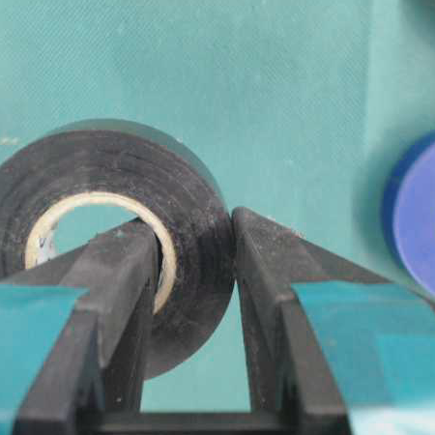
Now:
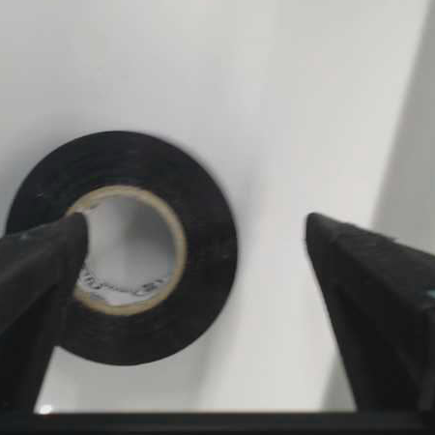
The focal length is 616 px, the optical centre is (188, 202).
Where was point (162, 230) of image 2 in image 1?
out of view
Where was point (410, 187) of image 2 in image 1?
out of view
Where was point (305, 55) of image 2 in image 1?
out of view
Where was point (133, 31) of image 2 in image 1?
out of view
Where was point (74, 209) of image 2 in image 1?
moved
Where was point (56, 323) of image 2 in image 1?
on the gripper
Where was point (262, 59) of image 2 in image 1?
out of view
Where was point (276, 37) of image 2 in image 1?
out of view
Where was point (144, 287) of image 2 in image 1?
out of view
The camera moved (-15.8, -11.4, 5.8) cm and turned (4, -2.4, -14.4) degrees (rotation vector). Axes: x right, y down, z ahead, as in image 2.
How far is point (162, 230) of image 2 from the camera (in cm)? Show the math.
In image 1: out of view, so can't triangulate
Estimated depth: about 18.8 cm
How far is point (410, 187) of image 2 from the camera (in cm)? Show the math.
In image 1: out of view, so can't triangulate
Estimated depth: about 18.8 cm
